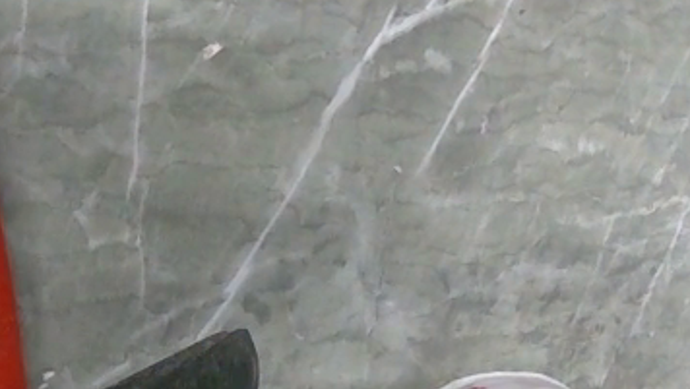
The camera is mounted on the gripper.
nearer item, pixel 683,190 vs pixel 508,2: pixel 508,2
more remote of pixel 435,349 and pixel 685,275: pixel 685,275
pixel 375,314 → pixel 508,2 length (cm): 9
pixel 375,314 distance to camera (cm): 23
pixel 588,33 depth from viewpoint (cm): 25
depth at pixel 376,308 (cm): 23
